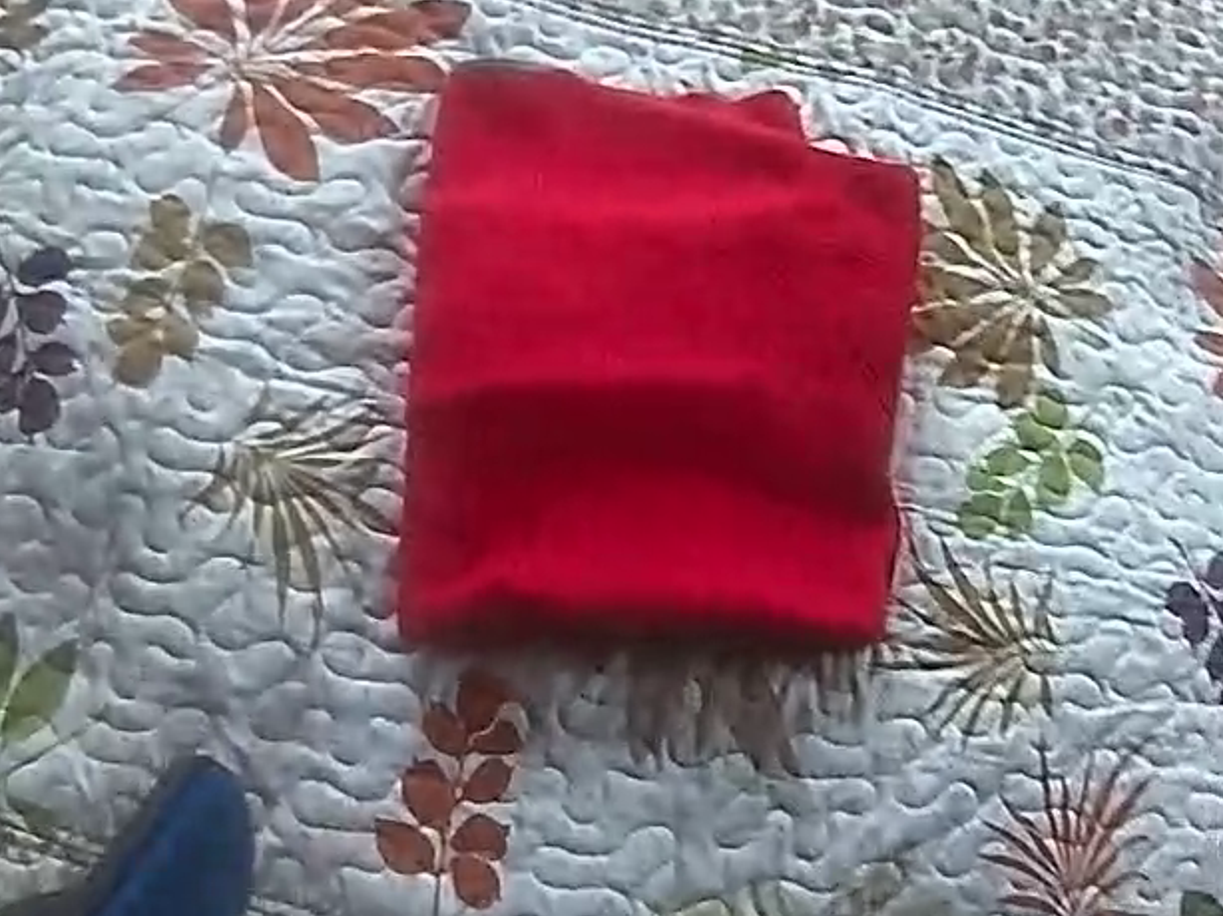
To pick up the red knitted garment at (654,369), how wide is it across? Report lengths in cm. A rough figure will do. approx. 12 centimetres
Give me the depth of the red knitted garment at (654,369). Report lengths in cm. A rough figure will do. approx. 28 centimetres
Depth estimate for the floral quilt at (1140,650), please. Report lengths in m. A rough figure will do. approx. 0.30 metres
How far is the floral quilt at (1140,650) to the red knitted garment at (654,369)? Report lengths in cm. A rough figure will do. approx. 14 centimetres
